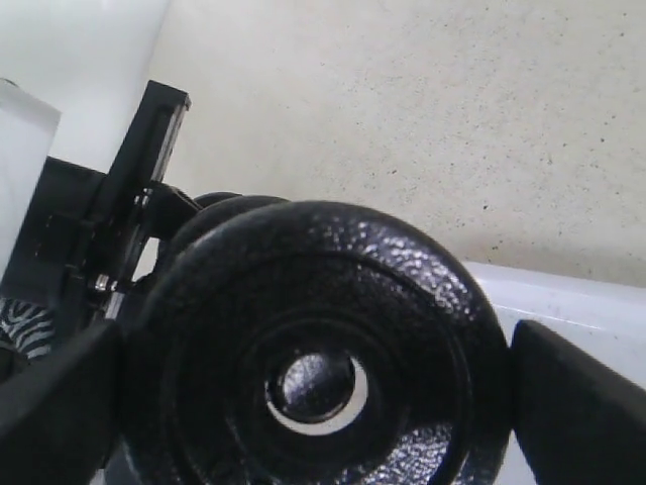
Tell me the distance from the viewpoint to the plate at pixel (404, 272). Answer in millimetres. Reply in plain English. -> The camera sees the plate at pixel (404, 272) at a depth of 108 mm.
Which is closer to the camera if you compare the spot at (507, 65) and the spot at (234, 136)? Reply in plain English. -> Comparing how far the spot at (507, 65) and the spot at (234, 136) are from the camera, the nearer is the spot at (507, 65).
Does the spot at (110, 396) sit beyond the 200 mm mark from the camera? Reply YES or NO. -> NO
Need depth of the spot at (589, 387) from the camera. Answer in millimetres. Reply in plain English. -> The spot at (589, 387) is at a depth of 86 mm.
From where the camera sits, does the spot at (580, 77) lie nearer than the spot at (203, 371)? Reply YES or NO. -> NO
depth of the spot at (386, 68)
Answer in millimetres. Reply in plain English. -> Measured from the camera, the spot at (386, 68) is 321 mm away.
